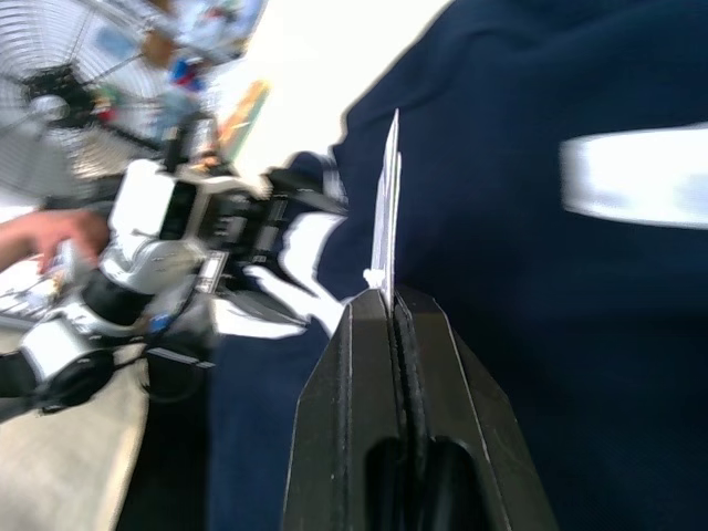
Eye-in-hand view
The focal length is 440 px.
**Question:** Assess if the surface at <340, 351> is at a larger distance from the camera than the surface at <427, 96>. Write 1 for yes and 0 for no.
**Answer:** 0

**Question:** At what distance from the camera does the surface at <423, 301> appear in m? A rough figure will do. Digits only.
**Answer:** 0.08

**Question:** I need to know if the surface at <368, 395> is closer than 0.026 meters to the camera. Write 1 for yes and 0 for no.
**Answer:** 0

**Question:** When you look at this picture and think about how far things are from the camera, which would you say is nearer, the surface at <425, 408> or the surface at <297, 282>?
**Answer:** surface at <425, 408>

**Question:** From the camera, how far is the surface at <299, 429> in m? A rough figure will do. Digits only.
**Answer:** 0.06

